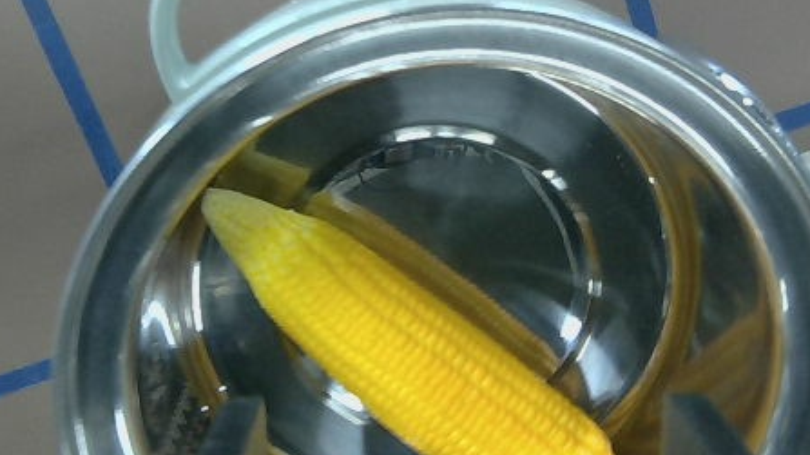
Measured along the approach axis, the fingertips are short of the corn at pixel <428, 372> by 4.8 in.
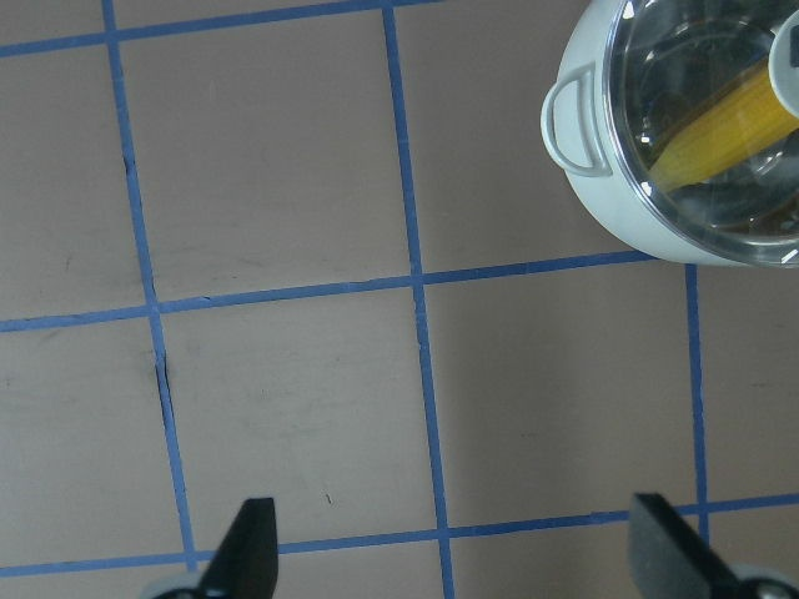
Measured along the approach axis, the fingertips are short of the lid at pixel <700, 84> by 12.5 in.
